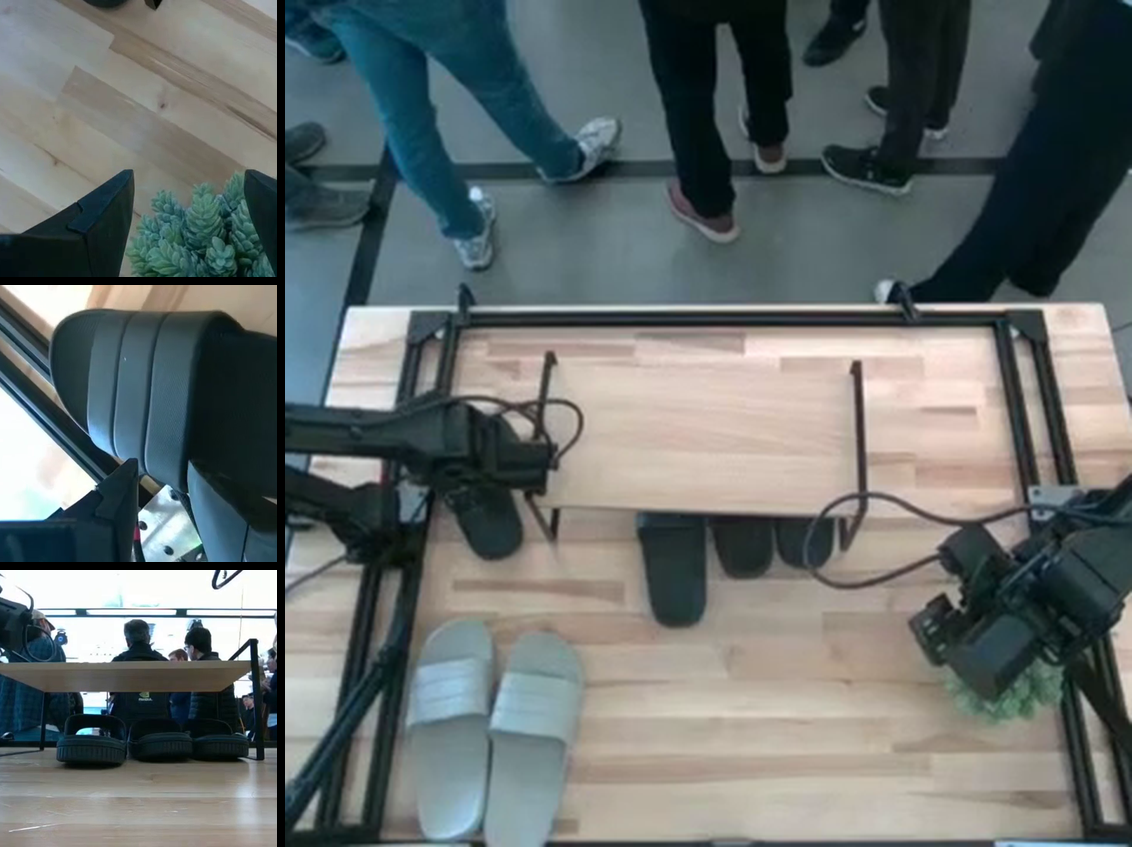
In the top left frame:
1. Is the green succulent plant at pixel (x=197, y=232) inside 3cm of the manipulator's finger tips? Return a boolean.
false
